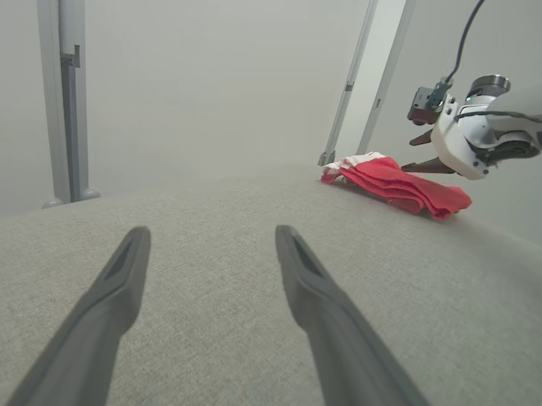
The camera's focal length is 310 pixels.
> Tell me: the garment at column 397, row 183 or point column 322, row 145, which is nearer the camera?
garment at column 397, row 183
> Roughly how much farther back than point column 417, row 347 is the metal frame post at column 67, row 84 in cm? Number only.
28.3
> Range to point column 86, row 251 in cm? Number only.
20.5
> Can you see whether point column 505, row 357 or point column 372, row 214 is farther from the camera?
point column 372, row 214
> Work out how far point column 299, row 139 is from the camera's viewpoint. (Unit: cm) Number only.
113.2
> What is the depth value of point column 308, row 319 in cm? Number only.
7.9
> What is the distance between point column 417, row 347 and the metal frame post at column 67, row 84, measured point to point in cm? Number only.
58.4
